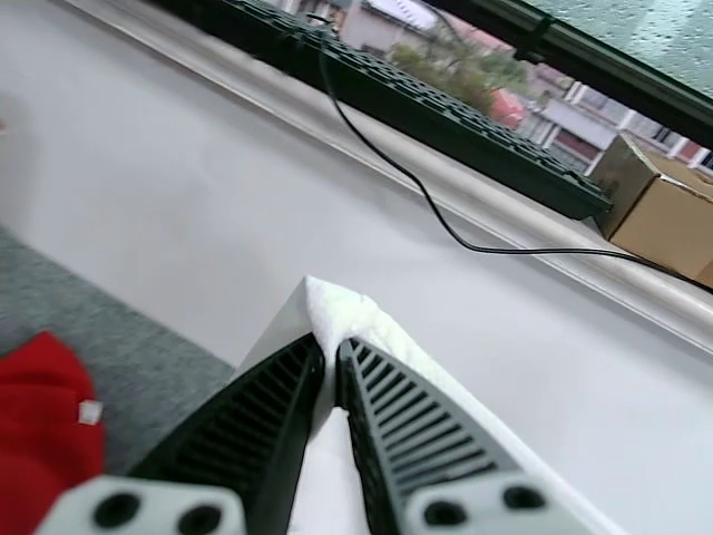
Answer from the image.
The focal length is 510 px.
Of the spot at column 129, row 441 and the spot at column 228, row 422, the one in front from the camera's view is the spot at column 228, row 422.
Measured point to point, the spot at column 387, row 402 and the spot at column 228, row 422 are 3.1 cm apart.
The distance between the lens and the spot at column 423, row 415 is 9.7 cm.
